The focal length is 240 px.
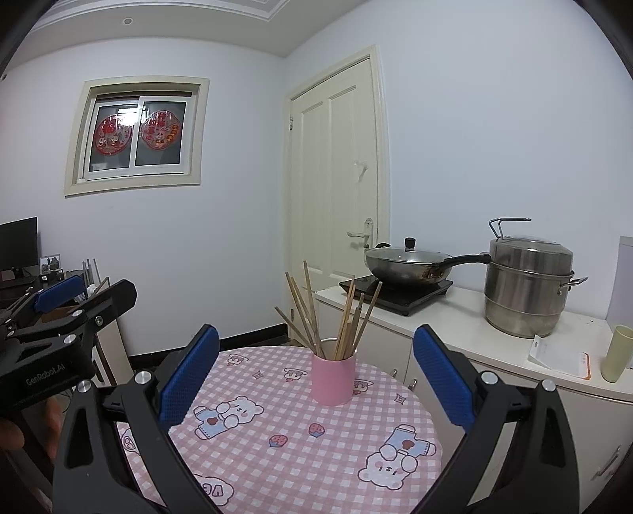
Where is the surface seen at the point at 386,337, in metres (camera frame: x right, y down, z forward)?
(0.192, 0.214, 0.615)

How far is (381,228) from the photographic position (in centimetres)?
118.7

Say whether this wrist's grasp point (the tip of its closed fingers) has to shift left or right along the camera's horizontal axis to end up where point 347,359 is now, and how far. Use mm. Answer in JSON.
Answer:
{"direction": "right", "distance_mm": 53}

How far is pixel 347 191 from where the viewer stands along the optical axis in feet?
4.439

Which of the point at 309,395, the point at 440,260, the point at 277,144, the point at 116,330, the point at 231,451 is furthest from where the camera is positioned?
the point at 277,144

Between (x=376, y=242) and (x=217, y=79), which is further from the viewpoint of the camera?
(x=217, y=79)

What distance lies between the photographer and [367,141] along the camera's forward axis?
46.62 inches

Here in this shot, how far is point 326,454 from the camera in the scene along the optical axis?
0.279 meters

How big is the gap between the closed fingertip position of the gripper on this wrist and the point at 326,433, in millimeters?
316

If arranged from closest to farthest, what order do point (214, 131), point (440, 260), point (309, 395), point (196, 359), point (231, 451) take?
point (196, 359) → point (231, 451) → point (309, 395) → point (440, 260) → point (214, 131)

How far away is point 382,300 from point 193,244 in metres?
1.365

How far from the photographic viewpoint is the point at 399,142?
103.2cm

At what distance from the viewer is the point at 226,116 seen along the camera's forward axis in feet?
5.004

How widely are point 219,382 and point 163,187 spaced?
4.697 feet

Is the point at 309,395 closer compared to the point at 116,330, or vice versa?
the point at 309,395

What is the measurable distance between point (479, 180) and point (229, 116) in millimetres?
1681

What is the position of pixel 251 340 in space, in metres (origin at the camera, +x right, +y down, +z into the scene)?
(-0.525, 0.674, 1.886)

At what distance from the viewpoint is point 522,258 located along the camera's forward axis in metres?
0.428

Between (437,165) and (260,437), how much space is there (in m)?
1.093

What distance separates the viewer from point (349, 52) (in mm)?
1150

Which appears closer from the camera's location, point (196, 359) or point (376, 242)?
point (196, 359)

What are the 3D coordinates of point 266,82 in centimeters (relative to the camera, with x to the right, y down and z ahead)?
(-40.7, -146.7, 164.2)

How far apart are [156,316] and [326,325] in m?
1.317

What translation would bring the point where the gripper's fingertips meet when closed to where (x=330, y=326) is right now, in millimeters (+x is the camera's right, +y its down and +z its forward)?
(52, 194, 671)

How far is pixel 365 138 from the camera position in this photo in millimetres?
1193

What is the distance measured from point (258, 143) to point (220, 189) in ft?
1.545

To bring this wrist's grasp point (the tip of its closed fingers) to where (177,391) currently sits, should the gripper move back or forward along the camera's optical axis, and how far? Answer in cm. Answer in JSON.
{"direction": "back", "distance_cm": 5.9}
